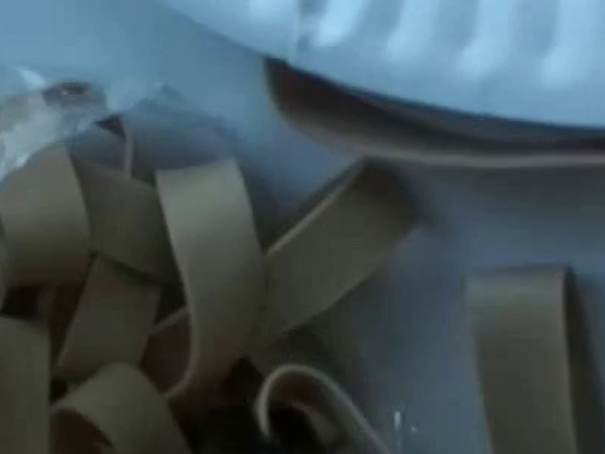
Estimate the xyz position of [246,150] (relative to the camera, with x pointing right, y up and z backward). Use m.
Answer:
(-0.009, 0.012, -0.178)

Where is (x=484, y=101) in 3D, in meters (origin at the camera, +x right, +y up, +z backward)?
(0.020, 0.014, -0.135)

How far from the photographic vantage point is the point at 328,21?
0.141 m

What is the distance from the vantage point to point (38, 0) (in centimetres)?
18.4

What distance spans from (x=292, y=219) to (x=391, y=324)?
2.4 centimetres

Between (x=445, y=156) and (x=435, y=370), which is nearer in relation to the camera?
(x=445, y=156)

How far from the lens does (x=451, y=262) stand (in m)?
0.170

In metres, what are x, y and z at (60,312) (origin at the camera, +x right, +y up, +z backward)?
(-0.037, -0.013, -0.167)

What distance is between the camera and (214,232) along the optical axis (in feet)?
0.521

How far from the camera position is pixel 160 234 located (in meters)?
0.167

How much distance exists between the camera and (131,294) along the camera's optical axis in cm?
16.8

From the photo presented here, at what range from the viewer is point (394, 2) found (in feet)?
0.453

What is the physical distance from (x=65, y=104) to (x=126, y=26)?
1.6 cm

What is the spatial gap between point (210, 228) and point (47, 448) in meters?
0.041

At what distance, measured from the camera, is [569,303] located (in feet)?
0.518

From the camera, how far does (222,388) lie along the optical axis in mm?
169

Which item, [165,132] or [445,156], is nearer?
[445,156]

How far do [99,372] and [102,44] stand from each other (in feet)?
0.183

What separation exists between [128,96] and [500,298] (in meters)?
0.064
